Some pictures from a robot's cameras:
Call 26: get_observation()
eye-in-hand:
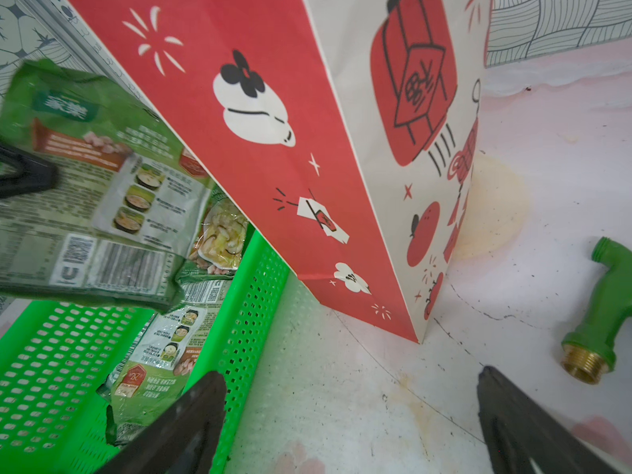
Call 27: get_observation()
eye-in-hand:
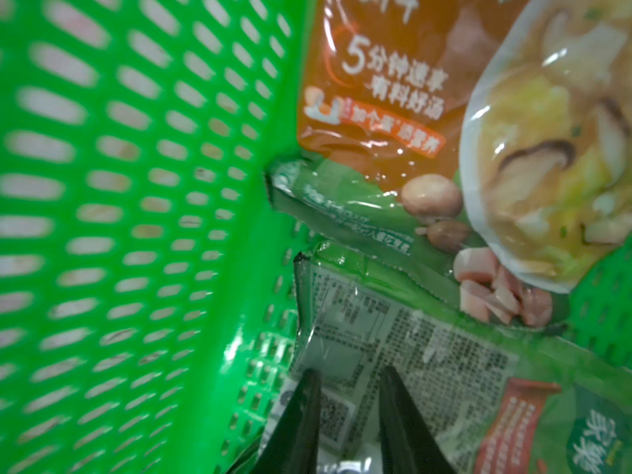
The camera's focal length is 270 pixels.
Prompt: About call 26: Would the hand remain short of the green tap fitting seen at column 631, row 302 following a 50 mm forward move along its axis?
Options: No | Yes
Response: Yes

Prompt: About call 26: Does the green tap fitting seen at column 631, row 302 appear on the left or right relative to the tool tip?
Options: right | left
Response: right

